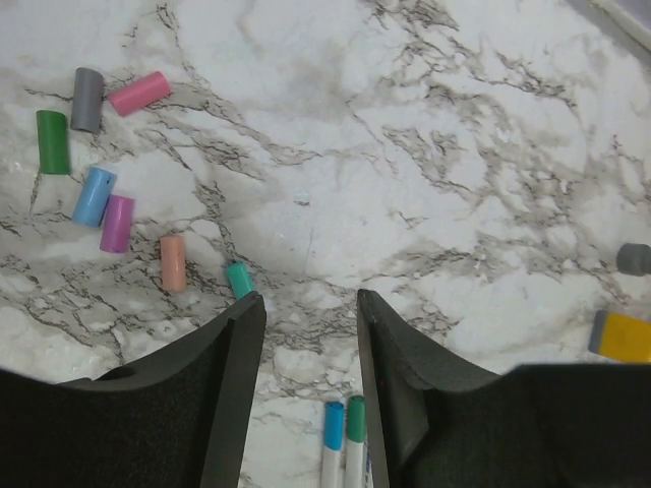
fingertips → the pen located at (333, 436): 17 cm.
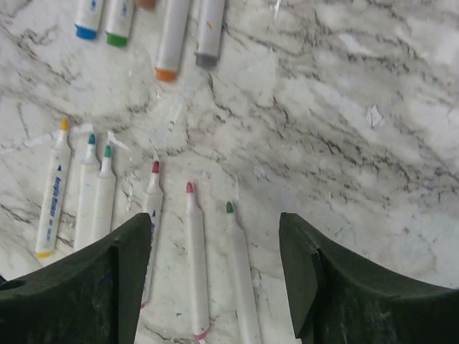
fingertips → the white pen located at (61, 152): 14 cm.
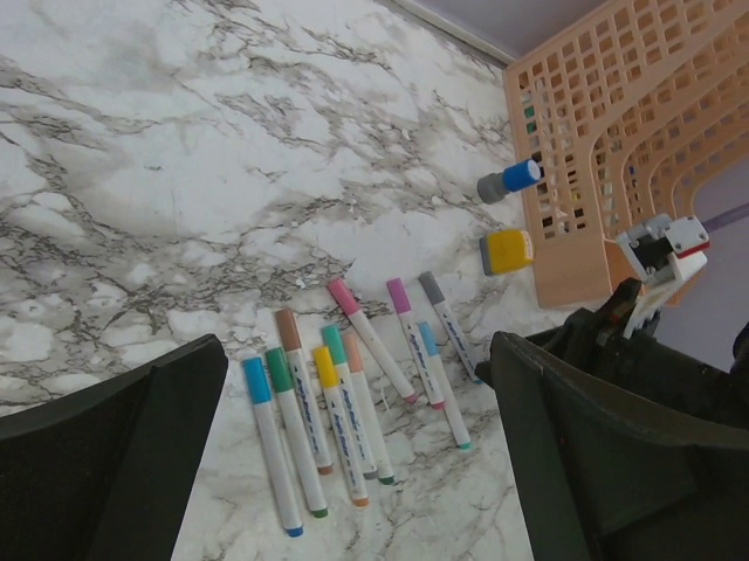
fingertips → the green cap located at (274, 357): 19 cm.
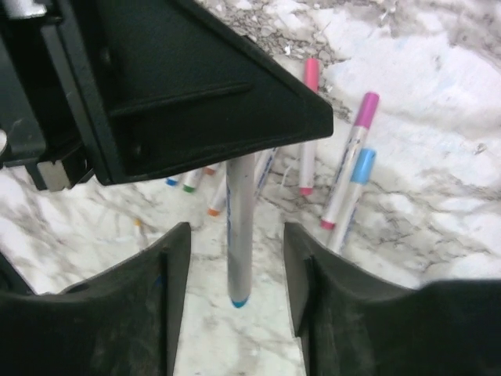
fingertips → the pen located at (357, 136): 16 cm.
